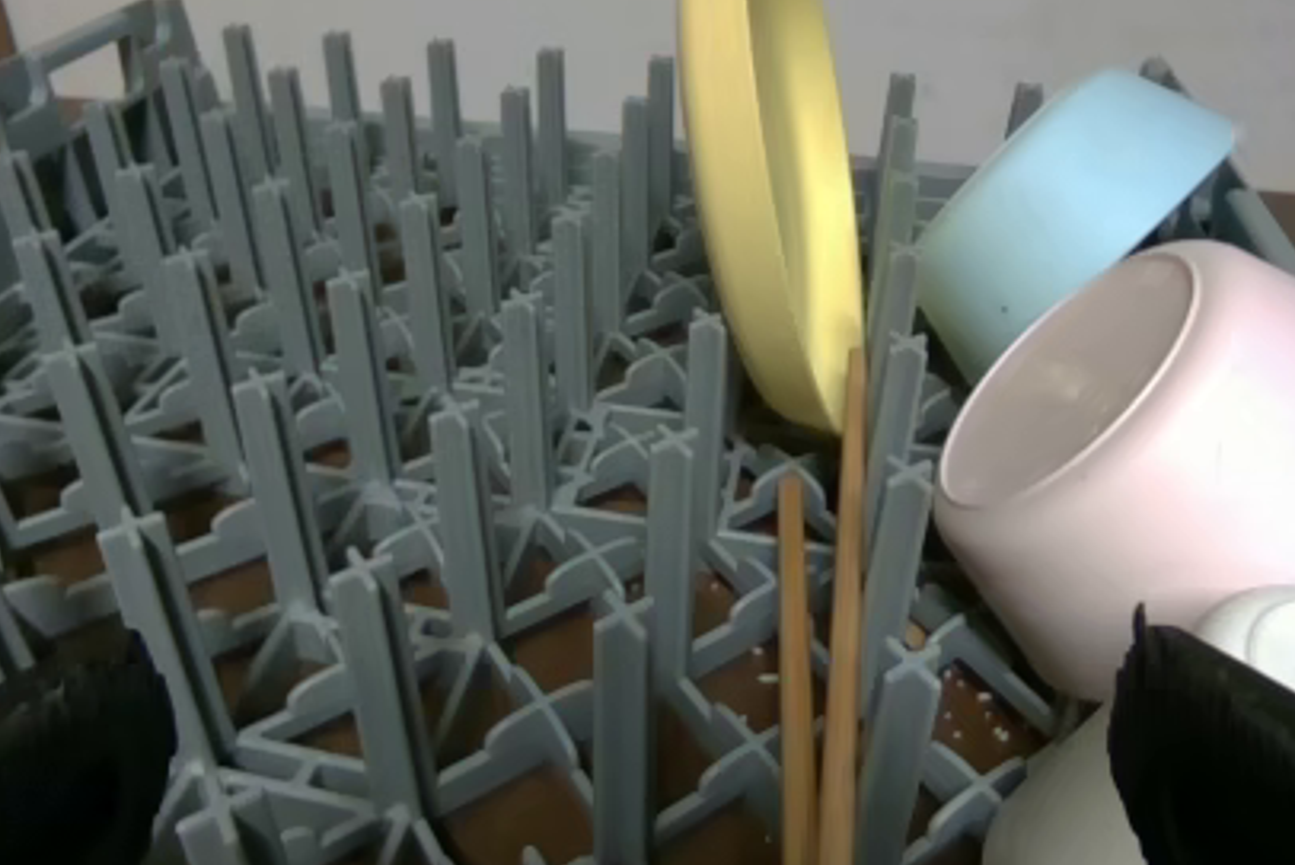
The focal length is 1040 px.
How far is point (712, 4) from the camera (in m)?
0.25
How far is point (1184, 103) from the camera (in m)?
0.32
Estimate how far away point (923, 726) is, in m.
0.18
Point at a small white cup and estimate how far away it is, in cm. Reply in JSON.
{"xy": [1188, 445], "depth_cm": 20.8}
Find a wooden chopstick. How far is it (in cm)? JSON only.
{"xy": [792, 541], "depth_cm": 28.9}
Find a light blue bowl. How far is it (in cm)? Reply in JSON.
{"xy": [1117, 145], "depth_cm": 30.5}
